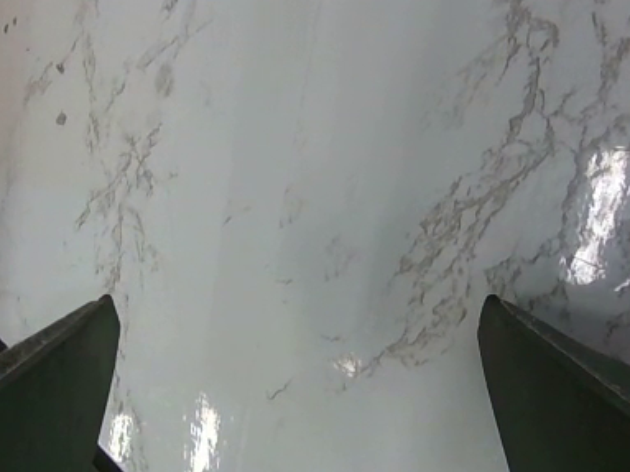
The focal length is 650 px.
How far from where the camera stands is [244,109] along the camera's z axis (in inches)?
8.62

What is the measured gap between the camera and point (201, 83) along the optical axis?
235mm

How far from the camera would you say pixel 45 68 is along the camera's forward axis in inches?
13.01

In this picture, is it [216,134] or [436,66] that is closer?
[436,66]

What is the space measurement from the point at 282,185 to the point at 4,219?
0.24 metres

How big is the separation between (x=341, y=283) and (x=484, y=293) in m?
0.05

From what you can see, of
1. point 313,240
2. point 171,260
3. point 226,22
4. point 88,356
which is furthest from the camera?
point 171,260

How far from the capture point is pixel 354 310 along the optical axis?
18.6 cm

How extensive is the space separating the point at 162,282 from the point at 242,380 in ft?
0.19

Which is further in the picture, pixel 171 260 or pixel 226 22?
pixel 171 260

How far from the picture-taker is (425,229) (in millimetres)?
169

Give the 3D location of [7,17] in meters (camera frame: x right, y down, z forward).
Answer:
(-0.178, -0.127, 0.365)

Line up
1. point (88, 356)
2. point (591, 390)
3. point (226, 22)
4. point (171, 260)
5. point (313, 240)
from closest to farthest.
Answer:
point (591, 390)
point (88, 356)
point (313, 240)
point (226, 22)
point (171, 260)

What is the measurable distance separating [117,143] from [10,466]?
202 millimetres

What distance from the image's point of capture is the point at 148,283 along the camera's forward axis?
26.3 centimetres

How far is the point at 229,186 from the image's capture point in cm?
22.5

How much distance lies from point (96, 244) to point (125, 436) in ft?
0.28

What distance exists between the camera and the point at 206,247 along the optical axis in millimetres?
235

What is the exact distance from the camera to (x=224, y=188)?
0.744 ft

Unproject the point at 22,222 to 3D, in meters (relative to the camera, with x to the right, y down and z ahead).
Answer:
(-0.163, -0.007, 0.354)

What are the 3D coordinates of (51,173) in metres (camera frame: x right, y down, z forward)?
(-0.135, -0.032, 0.326)

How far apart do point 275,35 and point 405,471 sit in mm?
138

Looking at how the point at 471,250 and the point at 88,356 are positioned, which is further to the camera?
the point at 471,250
